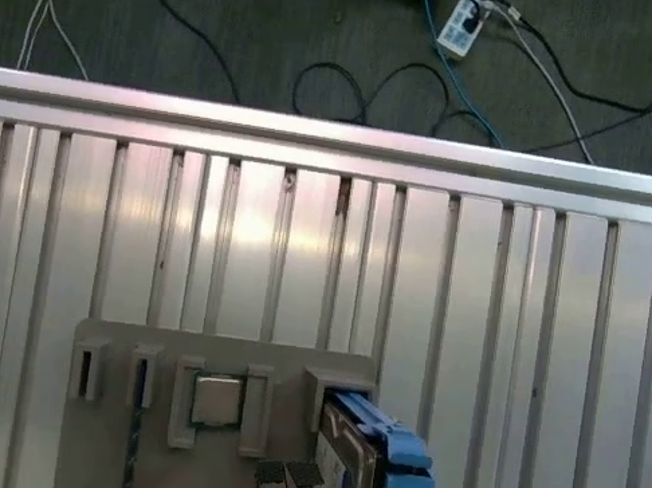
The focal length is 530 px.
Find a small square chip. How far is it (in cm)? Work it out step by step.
Location: (216, 400)
Edges: (214, 426), (219, 377)
Span in the image = √((219 - 214)² + (426 - 377)²) = 49 px
Real span ≈ 3.3 cm
Depth = focal length × real span / span in the image = 530 × 3.3 / 49 = 35.7 cm
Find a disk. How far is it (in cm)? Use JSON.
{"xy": [373, 456], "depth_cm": 22.0}
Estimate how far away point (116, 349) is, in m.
0.358
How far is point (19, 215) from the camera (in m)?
0.369
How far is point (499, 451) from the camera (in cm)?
37.8
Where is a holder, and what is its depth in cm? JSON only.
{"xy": [228, 362], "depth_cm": 36.0}
